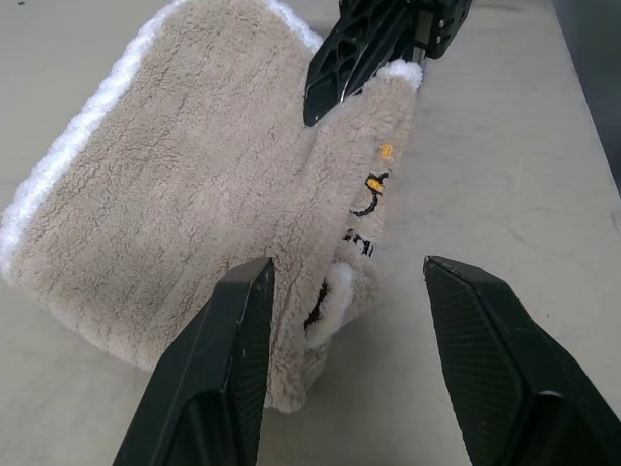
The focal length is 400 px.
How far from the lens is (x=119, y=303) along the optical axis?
5.27 inches

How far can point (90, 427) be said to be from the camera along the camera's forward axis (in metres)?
0.124

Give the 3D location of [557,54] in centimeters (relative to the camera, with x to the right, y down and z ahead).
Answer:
(15.1, -10.9, 24.2)

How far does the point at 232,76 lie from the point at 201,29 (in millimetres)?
22

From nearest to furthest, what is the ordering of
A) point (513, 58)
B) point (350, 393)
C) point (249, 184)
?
point (350, 393) < point (249, 184) < point (513, 58)

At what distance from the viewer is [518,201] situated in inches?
6.86

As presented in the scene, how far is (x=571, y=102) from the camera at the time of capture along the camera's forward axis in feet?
0.701

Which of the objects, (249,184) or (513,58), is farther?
(513,58)

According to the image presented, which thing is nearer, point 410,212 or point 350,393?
point 350,393

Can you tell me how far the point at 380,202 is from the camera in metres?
0.145

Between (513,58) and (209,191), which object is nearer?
(209,191)

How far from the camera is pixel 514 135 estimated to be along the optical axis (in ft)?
0.658

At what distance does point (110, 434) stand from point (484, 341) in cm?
11.5

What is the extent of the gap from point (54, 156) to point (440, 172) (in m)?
0.157

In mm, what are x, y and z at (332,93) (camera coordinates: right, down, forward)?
(9, -57, 166)

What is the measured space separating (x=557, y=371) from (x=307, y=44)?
17.0 cm

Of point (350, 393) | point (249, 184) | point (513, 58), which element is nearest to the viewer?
point (350, 393)

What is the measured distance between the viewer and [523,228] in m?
0.165

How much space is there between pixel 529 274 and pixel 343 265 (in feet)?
0.259

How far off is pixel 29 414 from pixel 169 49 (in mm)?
140

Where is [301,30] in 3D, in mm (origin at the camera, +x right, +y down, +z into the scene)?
(-4, -93, 184)

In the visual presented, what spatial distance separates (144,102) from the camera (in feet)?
0.494

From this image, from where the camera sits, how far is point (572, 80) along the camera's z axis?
22.6cm
